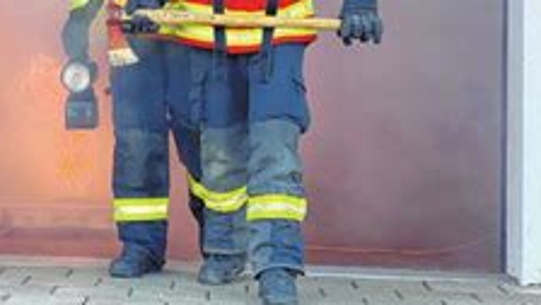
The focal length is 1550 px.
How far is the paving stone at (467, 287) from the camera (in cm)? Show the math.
Edge pixels: (421, 286), (504, 286)
Actual size: about 29.3 cm
Size in pixels = 504 - 421 = 83 px
Depth = focal length * actual size / size in pixels = 1550 * 29.3 / 83 = 547.2 cm
